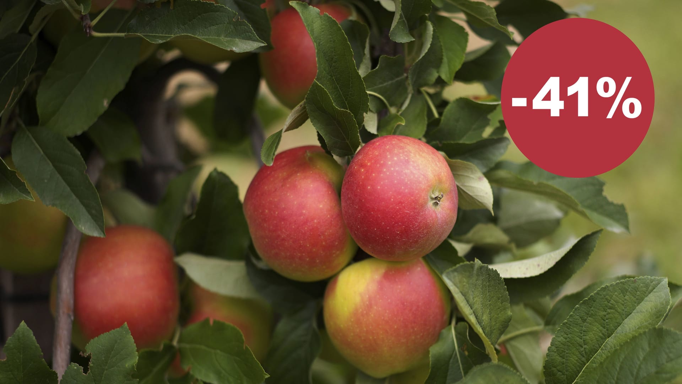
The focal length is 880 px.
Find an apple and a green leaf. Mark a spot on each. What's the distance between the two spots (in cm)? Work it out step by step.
Apple: at (298, 215), depth ≈ 48.1 cm
Green leaf: at (563, 192), depth ≈ 50.8 cm
Difference across the image ≈ 15.2 cm
Depth difference = 50.8 - 48.1 = 2.7 cm
Total distance = √(difference across the image² + depth difference²) = √(15.2² + 2.7²) = 15.4 cm
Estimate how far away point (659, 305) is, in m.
0.452
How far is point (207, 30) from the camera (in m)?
0.474
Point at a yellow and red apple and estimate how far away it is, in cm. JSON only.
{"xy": [385, 315], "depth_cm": 48.3}
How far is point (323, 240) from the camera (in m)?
0.484
